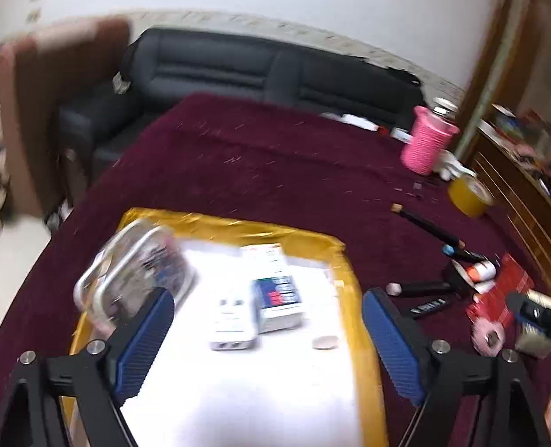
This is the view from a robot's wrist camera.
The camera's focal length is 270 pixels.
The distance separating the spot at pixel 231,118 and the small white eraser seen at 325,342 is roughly 47.3 centimeters.
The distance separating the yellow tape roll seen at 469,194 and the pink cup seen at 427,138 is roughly 15.5 centimeters.
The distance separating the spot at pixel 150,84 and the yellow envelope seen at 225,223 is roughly 136.5 centimeters.
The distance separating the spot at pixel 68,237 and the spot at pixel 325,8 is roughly 170.5 centimeters.
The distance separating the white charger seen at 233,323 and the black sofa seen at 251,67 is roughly 138.7 centimeters.
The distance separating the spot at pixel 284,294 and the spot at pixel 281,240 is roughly 6.8 centimeters.
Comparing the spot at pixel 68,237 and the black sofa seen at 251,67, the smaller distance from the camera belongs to the spot at pixel 68,237.
